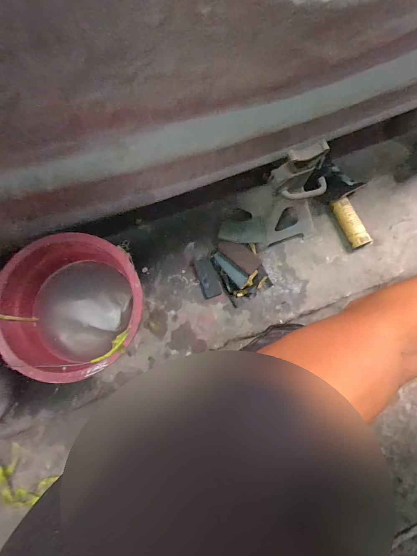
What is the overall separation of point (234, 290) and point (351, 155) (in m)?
0.565

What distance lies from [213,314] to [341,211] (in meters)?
0.452

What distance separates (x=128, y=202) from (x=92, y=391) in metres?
0.462

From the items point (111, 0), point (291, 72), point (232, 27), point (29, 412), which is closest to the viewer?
point (111, 0)

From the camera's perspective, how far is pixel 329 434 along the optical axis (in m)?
0.826

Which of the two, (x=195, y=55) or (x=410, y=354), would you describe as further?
(x=195, y=55)

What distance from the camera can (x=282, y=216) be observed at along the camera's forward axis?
81.4 centimetres

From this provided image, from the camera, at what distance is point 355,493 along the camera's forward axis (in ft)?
2.586

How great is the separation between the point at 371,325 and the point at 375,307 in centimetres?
1.5

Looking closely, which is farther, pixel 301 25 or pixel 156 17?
pixel 301 25

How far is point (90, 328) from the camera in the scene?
2.258ft

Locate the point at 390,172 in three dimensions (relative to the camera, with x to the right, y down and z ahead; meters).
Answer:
(0.565, -0.328, 0.954)

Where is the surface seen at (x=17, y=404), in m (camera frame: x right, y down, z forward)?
(-0.422, 0.278, 0.680)

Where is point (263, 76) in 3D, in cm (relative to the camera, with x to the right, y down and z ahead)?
(8.4, -30.7, 46.9)

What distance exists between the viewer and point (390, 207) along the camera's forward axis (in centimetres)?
89.2

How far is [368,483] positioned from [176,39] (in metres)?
1.023

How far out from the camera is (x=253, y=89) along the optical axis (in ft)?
1.633

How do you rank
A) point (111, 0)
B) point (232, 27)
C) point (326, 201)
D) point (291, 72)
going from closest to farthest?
point (111, 0) < point (232, 27) < point (291, 72) < point (326, 201)

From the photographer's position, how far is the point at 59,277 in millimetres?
617

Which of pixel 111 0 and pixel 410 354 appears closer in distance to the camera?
pixel 410 354

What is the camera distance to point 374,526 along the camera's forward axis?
2.517 feet

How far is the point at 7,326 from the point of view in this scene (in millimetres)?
560

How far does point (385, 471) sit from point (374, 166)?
85.8 centimetres
